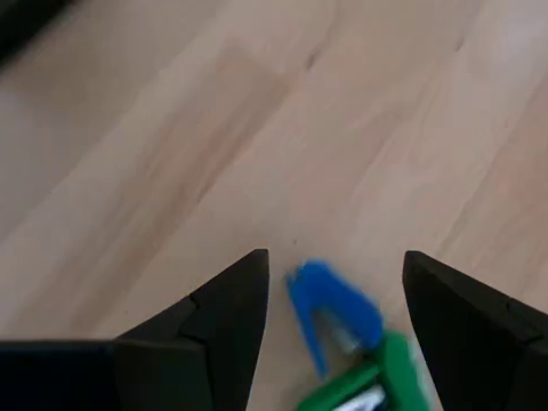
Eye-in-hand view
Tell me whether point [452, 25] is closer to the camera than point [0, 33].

no

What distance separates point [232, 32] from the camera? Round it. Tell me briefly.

The depth at point [232, 32] is 7 inches.

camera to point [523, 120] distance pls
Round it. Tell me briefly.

The z-distance from the camera to point [523, 120] is 7 inches.

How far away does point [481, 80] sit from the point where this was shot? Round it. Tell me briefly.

The depth at point [481, 80] is 7 inches.

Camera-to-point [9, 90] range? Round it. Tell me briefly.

Judging by eye, point [9, 90] is 6 inches from the camera.

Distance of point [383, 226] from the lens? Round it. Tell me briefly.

The range from the camera to point [383, 226] is 6 inches.

